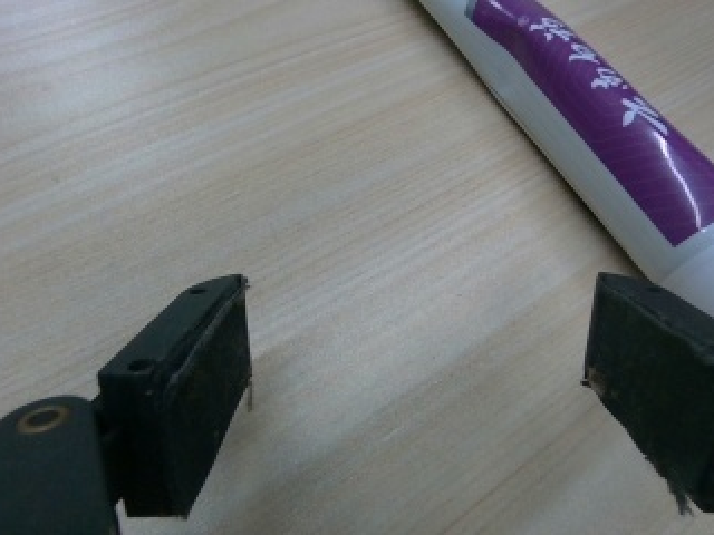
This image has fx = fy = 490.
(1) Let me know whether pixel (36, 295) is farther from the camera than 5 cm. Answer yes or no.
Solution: yes
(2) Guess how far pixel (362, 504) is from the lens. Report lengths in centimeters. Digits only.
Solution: 10.4
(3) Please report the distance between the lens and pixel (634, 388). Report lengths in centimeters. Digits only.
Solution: 7.7
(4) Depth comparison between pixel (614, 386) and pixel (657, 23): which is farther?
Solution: pixel (657, 23)
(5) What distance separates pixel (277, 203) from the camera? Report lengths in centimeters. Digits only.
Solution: 13.9
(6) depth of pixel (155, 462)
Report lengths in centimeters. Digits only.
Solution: 6.5
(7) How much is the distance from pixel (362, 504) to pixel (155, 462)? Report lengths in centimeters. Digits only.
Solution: 5.4
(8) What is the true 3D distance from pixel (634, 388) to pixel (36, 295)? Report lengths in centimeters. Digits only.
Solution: 13.2
